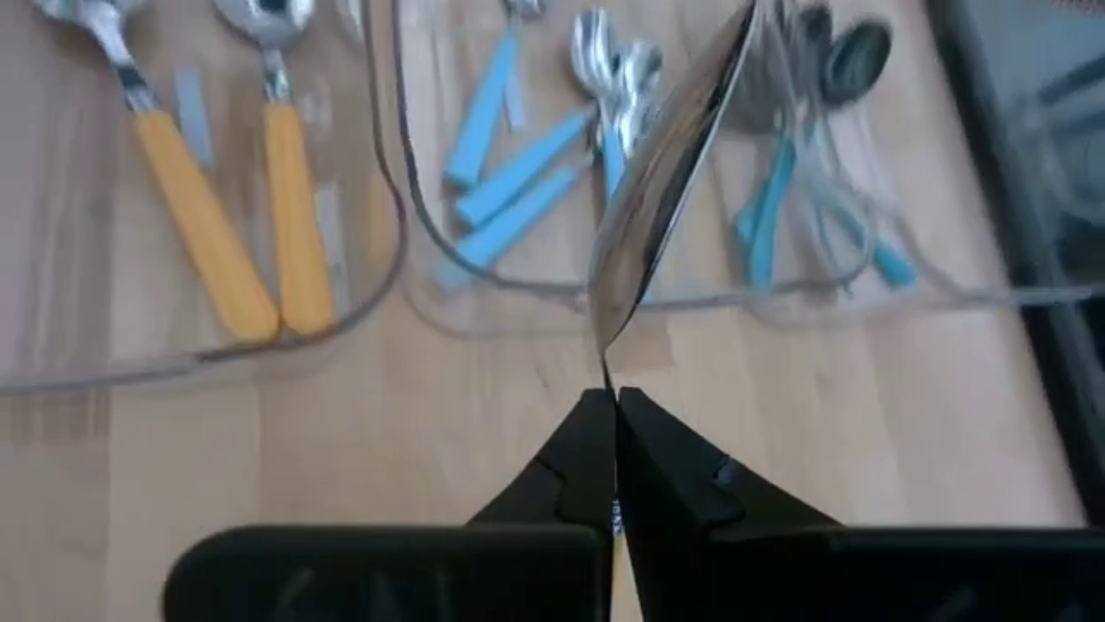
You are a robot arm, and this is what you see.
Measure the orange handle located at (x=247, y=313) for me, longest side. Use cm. About 10.0 centimetres.
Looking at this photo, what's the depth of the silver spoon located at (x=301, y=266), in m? About 0.219 metres.
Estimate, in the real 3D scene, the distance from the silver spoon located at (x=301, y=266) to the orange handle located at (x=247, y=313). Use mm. About 26 millimetres.
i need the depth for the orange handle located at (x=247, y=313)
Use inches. About 8.1 inches.
